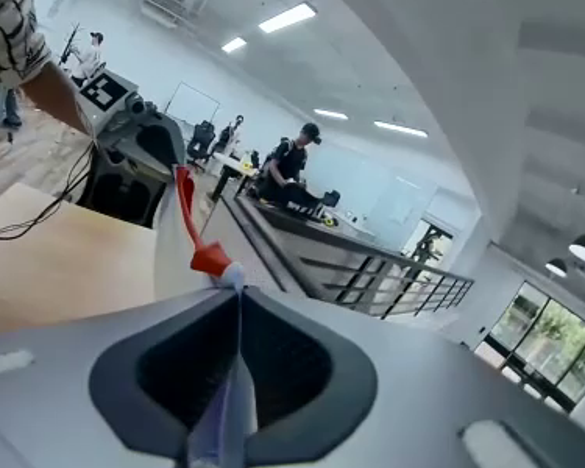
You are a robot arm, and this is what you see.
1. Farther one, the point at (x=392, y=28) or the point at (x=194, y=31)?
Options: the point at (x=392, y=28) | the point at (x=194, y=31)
the point at (x=194, y=31)
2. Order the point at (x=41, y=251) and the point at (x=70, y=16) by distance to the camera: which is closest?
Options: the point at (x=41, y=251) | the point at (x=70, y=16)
the point at (x=41, y=251)
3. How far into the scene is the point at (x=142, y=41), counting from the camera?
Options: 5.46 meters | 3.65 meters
3.65 meters
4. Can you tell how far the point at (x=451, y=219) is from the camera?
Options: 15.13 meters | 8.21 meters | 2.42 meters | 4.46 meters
4.46 meters
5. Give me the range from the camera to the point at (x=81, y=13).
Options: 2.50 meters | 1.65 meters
2.50 meters
